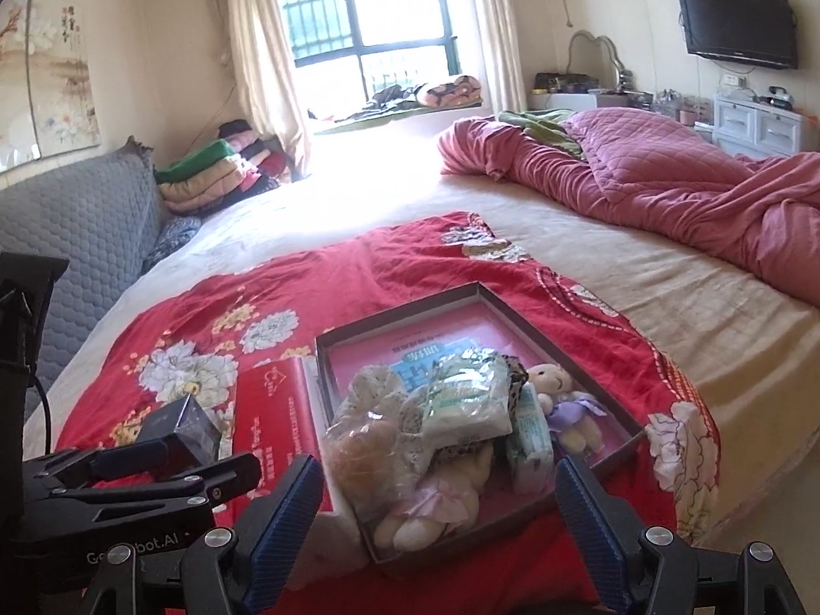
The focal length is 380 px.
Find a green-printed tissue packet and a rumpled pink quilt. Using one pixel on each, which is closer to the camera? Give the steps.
Green-printed tissue packet: pixel (468, 399), depth: about 24.6 cm
Rumpled pink quilt: pixel (665, 183), depth: about 62.2 cm
Depths: 24.6 < 62.2
Answer: green-printed tissue packet
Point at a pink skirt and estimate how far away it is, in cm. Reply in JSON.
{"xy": [425, 497], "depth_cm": 23.7}
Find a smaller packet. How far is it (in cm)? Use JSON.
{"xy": [530, 442], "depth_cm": 25.3}
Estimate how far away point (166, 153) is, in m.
1.889
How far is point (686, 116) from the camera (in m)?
1.597
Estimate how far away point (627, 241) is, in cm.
61.3
